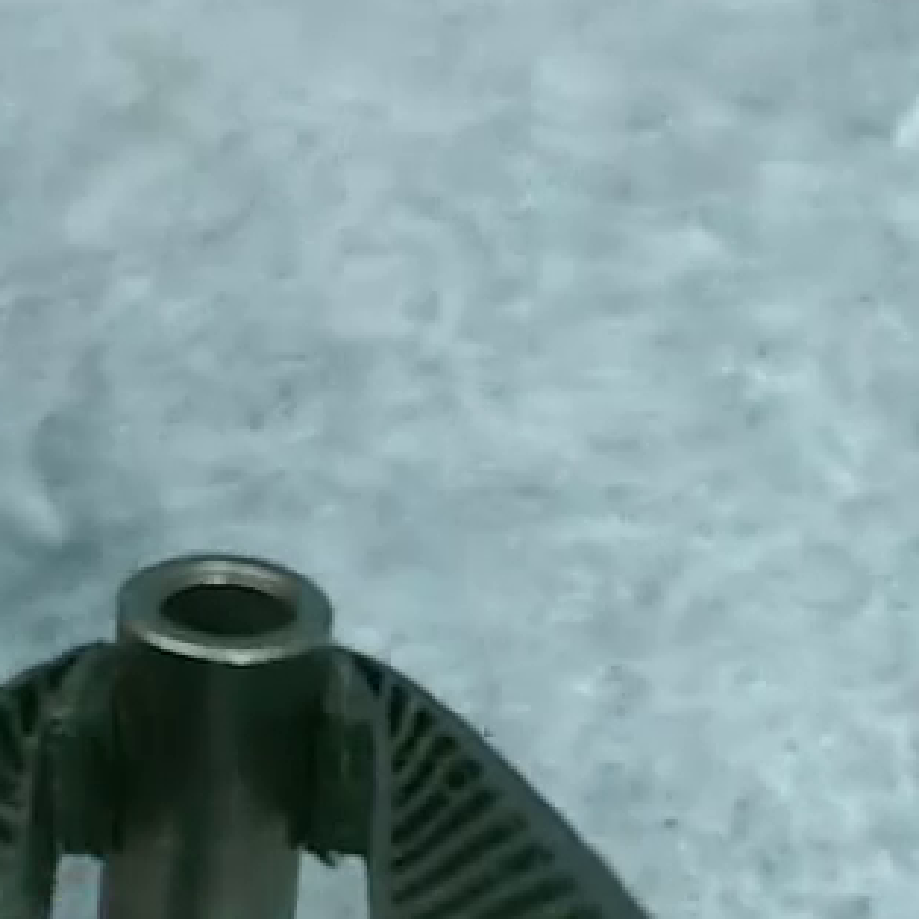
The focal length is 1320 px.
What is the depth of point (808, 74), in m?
0.14
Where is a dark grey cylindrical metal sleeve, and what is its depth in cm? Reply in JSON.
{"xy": [233, 753], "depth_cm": 10.9}
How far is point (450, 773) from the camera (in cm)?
10.6
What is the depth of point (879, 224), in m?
0.14
